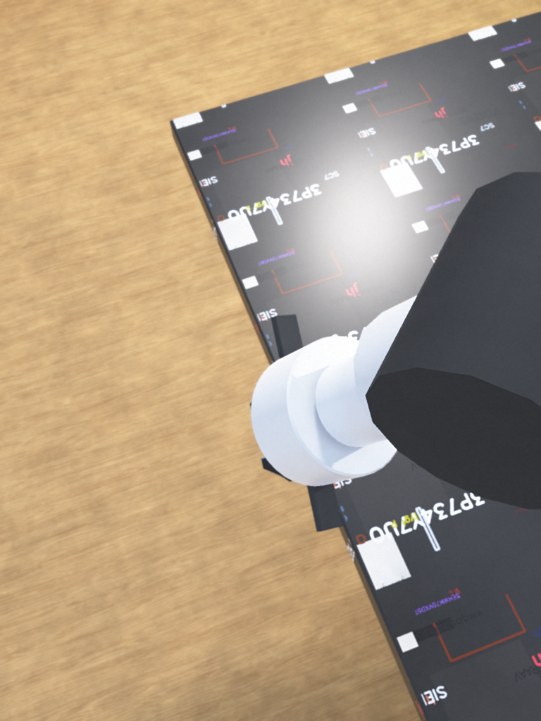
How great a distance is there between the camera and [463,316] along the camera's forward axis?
0.31 meters

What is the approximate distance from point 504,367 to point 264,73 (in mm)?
1887

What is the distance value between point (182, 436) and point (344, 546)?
1.193ft

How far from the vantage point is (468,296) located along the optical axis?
31.4cm

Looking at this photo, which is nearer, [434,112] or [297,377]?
[297,377]

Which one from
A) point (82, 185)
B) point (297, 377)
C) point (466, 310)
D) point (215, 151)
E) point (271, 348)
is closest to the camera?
point (466, 310)

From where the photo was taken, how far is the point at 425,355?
12.00 inches

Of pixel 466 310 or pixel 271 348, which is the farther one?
pixel 271 348

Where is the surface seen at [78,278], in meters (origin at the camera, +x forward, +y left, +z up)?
(1.755, 0.403, 0.172)

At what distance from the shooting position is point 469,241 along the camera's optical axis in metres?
0.34

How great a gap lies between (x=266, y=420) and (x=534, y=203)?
0.19m

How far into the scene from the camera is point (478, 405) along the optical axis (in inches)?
11.97

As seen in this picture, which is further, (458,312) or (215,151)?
(215,151)

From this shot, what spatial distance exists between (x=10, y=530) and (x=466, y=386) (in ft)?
4.37

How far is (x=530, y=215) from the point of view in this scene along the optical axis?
32.7cm

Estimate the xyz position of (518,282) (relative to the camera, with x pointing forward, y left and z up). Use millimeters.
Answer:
(309, -91, 29)

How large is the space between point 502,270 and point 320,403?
0.484ft

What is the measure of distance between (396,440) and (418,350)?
63mm

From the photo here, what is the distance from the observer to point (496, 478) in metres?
0.34

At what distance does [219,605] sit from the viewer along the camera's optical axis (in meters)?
1.40

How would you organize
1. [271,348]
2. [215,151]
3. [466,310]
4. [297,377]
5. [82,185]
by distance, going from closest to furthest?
[466,310] → [297,377] → [271,348] → [215,151] → [82,185]

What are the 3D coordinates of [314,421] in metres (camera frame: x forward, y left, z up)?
(0.441, -0.023, -0.032)

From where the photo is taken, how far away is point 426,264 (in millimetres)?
771
